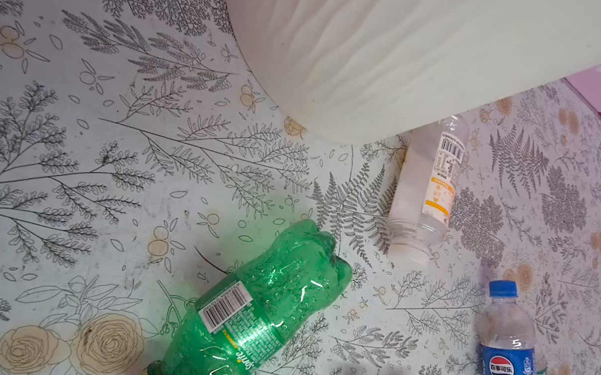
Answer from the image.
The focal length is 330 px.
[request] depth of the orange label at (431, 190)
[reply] 30.4 centimeters
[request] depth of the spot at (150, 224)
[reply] 25.0 centimeters
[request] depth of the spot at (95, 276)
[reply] 23.1 centimeters
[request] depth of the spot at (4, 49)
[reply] 23.5 centimeters
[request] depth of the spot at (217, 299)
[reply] 21.5 centimeters
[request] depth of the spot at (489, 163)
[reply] 43.4 centimeters
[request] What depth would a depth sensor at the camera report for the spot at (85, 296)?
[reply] 22.7 centimeters
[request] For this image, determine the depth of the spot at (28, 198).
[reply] 22.5 centimeters
